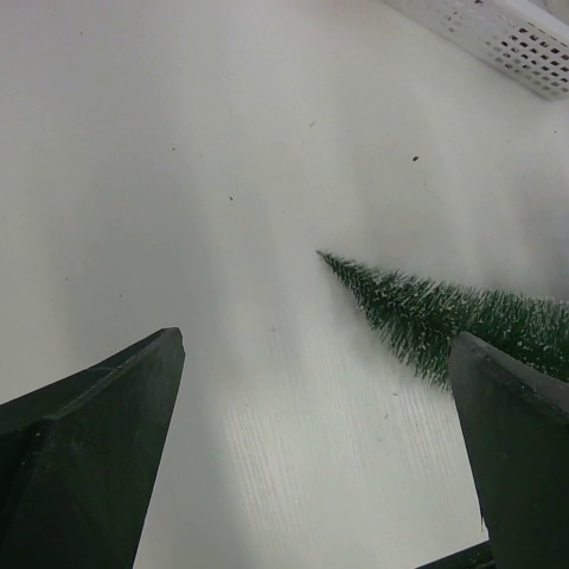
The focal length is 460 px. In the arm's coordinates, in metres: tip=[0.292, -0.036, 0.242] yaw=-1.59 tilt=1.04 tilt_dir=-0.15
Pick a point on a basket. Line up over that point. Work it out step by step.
Basket: at (534, 40)
Spot straight below the gripper: (256, 353)
Gap right in the picture ≈ 0.211 m
Gap up in the picture ≈ 0.247 m
Picture right, in the arm's axes = (cos(yaw), sin(yaw)) = (cos(-1.59), sin(-1.59)) = (-0.019, -1.000)
Picture up, in the arm's axes = (-sin(yaw), cos(yaw)) = (1.000, -0.019)
Move = gap right × picture right + gap up × picture up = 0.211 × (-0.019, -1.000) + 0.247 × (1.000, -0.019) = (0.243, -0.216) m
Target = tip + move = (0.292, -0.036) + (0.243, -0.216) = (0.535, -0.252) m
Length of the move = √(0.243² + (-0.216)²) = 0.325 m
Lined up to begin with (within 0.02 m)? 0.325 ≥ 0.02, so no
